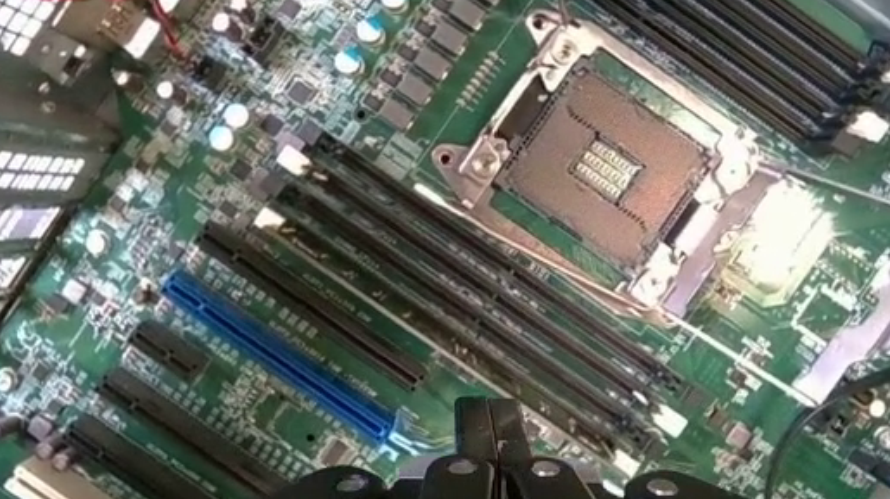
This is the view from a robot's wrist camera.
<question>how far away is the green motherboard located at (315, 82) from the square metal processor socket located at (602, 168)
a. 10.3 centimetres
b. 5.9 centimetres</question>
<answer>a</answer>
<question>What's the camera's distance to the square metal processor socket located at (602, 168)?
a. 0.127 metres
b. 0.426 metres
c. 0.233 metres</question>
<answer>c</answer>
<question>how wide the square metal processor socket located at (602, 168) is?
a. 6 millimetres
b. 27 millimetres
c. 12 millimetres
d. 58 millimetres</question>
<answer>d</answer>
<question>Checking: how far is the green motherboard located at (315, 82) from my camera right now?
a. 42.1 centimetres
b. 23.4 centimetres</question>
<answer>b</answer>
